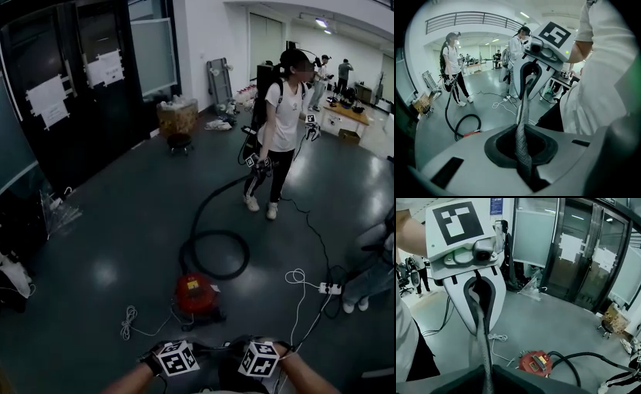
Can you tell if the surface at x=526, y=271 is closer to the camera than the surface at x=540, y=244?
Nope
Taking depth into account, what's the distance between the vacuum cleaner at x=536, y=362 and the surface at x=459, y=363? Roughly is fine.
Around 0.9 m
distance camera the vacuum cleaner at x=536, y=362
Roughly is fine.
Around 0.6 m
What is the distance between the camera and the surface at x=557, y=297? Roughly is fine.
Around 2.8 m
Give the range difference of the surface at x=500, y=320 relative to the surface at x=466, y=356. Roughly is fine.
Around 0.7 m
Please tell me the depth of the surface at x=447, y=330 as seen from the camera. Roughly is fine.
Around 1.1 m
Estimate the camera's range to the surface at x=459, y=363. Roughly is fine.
Around 0.8 m
